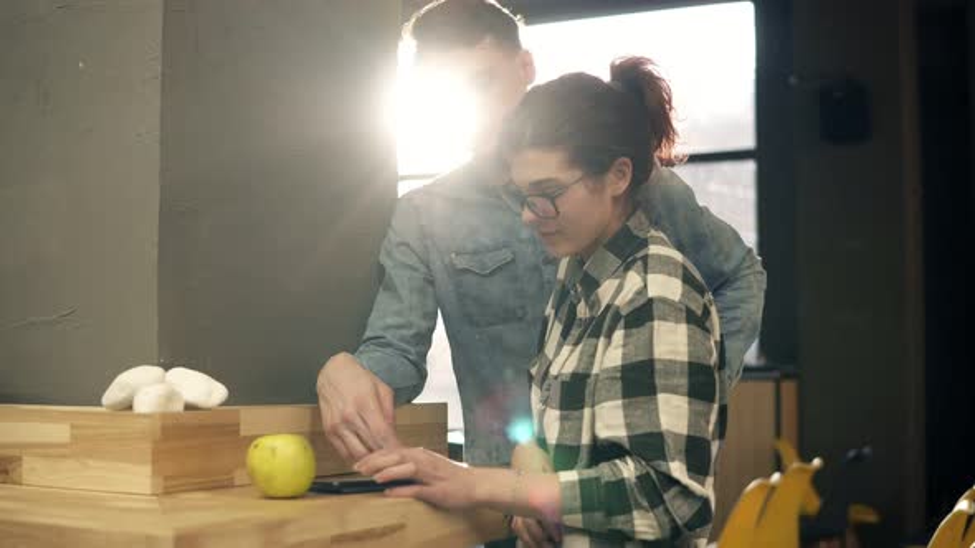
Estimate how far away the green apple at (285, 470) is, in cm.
161.3
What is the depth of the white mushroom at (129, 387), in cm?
163.0
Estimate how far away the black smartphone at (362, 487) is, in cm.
170.0
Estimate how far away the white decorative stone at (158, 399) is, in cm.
161.5
